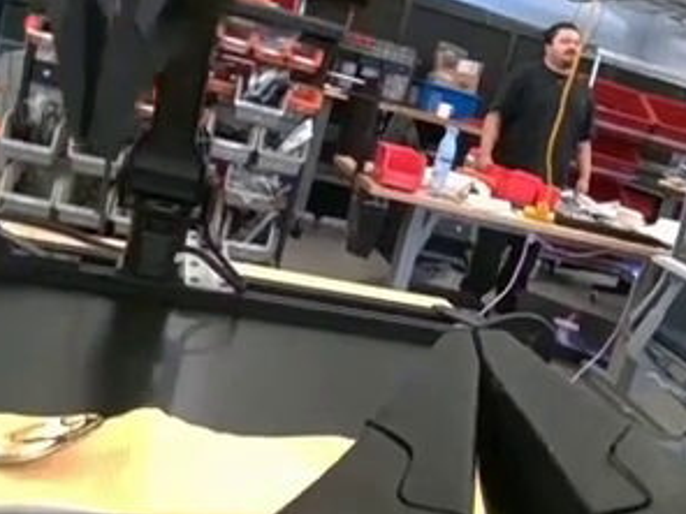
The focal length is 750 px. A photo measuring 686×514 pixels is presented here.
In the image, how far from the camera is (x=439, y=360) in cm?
9.2

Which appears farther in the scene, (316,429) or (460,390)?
(316,429)

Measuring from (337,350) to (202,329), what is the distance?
0.122 m

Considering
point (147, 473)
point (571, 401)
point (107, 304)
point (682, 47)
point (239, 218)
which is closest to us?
point (571, 401)

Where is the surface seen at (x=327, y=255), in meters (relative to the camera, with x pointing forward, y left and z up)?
(3.314, 0.058, 0.007)

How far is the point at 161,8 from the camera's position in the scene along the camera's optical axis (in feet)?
0.883

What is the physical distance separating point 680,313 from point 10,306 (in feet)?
7.425

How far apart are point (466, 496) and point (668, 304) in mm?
2493

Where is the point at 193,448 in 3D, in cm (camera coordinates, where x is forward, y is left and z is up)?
(45.2, 8.7, -11.2)

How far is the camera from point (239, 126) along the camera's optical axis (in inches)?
90.23

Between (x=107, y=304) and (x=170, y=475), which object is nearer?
(x=170, y=475)

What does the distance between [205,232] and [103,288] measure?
11.2 cm

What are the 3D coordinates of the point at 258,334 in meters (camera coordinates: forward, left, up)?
(0.690, 0.075, -0.070)

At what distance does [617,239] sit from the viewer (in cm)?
258.1

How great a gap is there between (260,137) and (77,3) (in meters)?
2.082

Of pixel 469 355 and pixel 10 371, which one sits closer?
pixel 469 355

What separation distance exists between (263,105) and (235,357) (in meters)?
1.772

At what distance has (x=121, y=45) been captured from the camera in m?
0.262

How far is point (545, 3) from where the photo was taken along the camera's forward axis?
5083 mm

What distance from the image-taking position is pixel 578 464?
6.5cm

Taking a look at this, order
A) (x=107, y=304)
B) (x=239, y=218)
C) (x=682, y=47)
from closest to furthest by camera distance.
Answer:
(x=107, y=304), (x=239, y=218), (x=682, y=47)

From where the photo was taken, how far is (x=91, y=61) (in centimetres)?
25.7

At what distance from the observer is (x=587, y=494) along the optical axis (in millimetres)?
60
